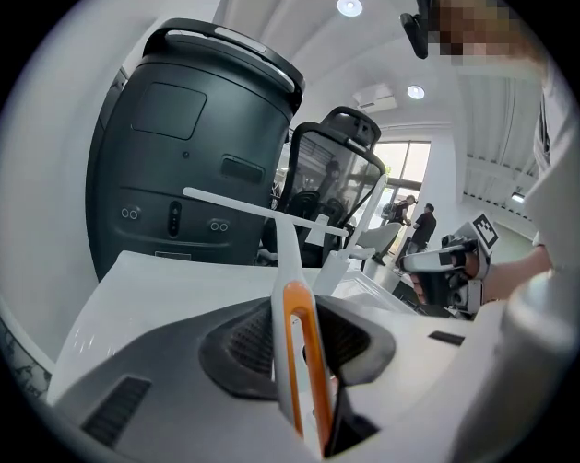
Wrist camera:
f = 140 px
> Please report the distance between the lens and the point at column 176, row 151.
23.1 centimetres
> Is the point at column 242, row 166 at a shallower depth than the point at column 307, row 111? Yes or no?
Yes
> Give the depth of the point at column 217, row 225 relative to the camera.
34.6 centimetres
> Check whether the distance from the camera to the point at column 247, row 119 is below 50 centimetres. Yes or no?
Yes
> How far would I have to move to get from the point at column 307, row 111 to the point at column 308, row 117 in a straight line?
21.9 centimetres
